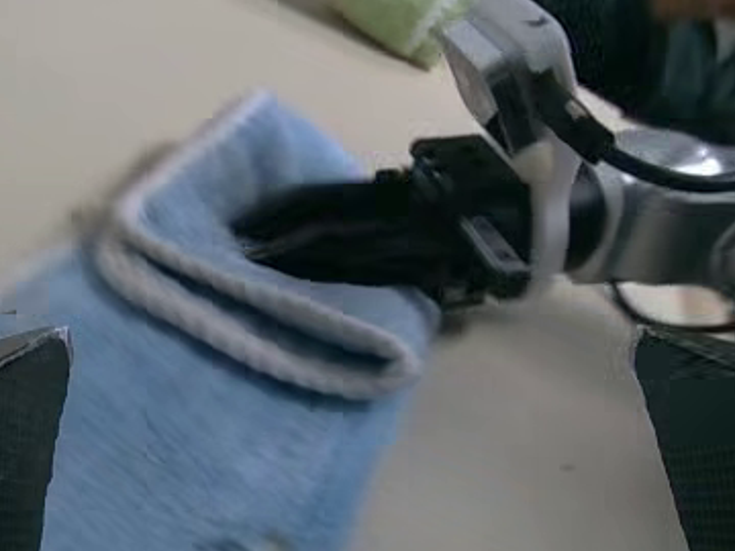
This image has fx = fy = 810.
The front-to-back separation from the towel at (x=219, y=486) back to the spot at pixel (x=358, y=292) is 9 centimetres.
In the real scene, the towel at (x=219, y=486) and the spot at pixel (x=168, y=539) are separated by 2 centimetres, point to point.
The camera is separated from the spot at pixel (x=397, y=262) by 29 centimetres.
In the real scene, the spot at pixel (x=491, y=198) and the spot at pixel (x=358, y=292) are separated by 6 centimetres, point to point.
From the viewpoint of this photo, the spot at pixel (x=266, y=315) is 24 centimetres away.
